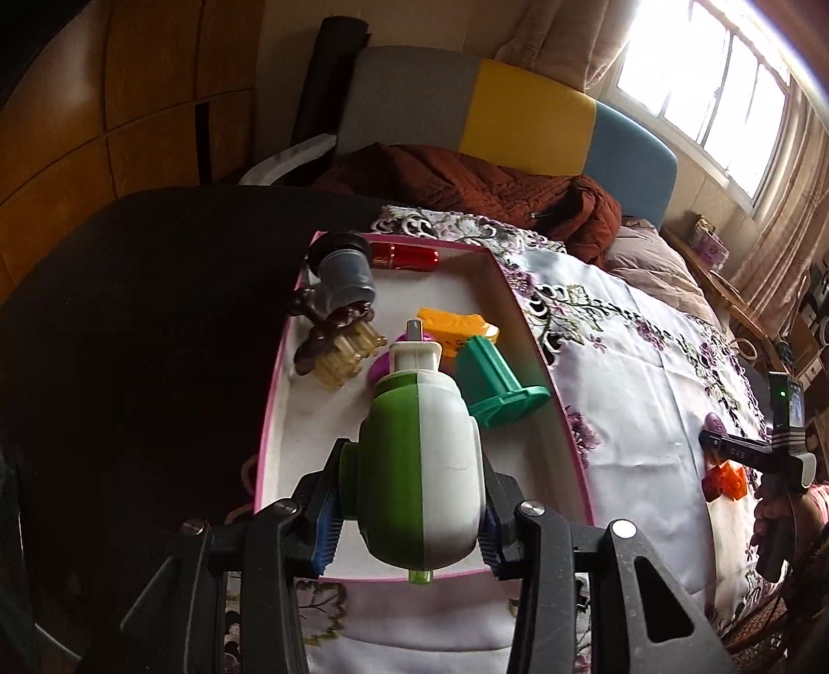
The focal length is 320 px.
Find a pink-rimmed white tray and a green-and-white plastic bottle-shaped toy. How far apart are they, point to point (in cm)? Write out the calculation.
Pink-rimmed white tray: pixel (519, 324), depth ~ 25.9 cm
Green-and-white plastic bottle-shaped toy: pixel (419, 466), depth ~ 8.0 cm
Offset in the image plane ~ 11.0 cm
Depth offset = 25.9 - 8.0 = 17.9 cm
Total distance = sqrt(offset in the image plane**2 + depth offset**2) = sqrt(11.0**2 + 17.9**2) = 21.0 cm
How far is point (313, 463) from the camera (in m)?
0.18
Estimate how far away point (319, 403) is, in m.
0.21
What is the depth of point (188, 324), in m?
0.23
